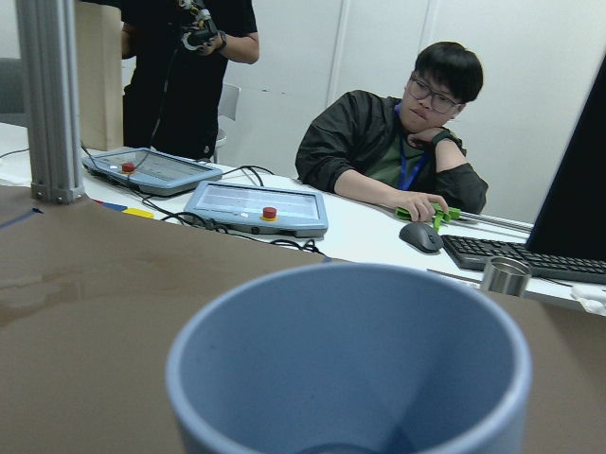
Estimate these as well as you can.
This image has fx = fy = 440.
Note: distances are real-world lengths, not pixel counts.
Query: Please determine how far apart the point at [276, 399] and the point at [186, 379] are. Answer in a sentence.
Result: The point at [186, 379] lies at a distance from the point at [276, 399] of about 4.6 cm.
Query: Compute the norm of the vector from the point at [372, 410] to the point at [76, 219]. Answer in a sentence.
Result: Between the point at [372, 410] and the point at [76, 219], the distance is 55.1 cm.
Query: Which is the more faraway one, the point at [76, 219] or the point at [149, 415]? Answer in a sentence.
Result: When the point at [76, 219] and the point at [149, 415] are compared by camera distance, the farther is the point at [76, 219].
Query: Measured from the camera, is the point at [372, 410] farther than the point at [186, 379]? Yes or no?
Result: yes
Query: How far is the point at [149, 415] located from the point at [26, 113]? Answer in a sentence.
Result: The 3D distance between the point at [149, 415] and the point at [26, 113] comes to 46.8 cm.
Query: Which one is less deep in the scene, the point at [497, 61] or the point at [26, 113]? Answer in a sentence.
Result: In the comparison between the point at [497, 61] and the point at [26, 113], the closer to the camera is the point at [26, 113].
